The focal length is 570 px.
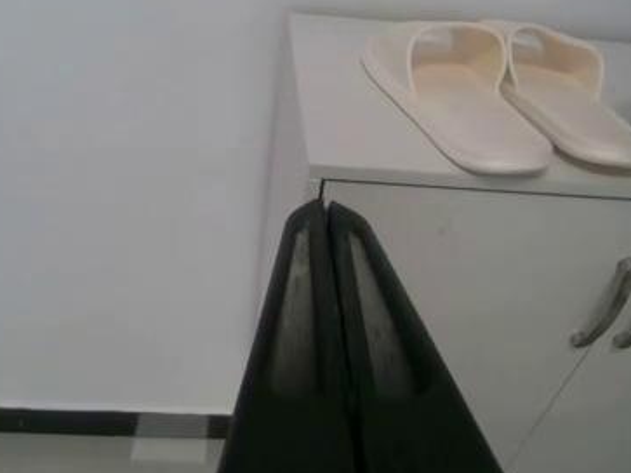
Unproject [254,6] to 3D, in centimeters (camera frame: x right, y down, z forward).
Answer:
(-5.4, -20.0, 49.0)

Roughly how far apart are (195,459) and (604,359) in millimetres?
625

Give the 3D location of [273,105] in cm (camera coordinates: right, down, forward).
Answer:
(-4.2, -12.6, 54.1)

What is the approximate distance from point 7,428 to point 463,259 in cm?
76.5

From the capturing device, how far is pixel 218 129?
55.1 cm

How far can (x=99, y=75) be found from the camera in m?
0.508

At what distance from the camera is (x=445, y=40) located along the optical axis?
36.2 cm

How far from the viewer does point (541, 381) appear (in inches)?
17.41

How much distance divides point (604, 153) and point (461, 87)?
0.311 feet

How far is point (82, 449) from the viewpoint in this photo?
0.820 meters

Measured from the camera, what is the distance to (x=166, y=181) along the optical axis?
580 mm

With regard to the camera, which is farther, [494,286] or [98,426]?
[98,426]

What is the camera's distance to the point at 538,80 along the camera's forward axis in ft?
1.279

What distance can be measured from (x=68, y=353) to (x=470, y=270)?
1.915ft

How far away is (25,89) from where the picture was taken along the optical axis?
1.661 feet

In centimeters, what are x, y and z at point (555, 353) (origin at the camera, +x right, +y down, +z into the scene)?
(17.4, 8.6, 42.1)

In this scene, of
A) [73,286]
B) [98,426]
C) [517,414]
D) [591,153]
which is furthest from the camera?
[98,426]

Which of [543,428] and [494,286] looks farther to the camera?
[543,428]

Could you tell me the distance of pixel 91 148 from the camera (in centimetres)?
55.0

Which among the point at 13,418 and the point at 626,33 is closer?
the point at 626,33

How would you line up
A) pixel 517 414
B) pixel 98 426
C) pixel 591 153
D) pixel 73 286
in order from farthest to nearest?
1. pixel 98 426
2. pixel 73 286
3. pixel 517 414
4. pixel 591 153

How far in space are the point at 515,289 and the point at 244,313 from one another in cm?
40.7

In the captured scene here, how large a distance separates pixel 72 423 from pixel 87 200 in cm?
40.9
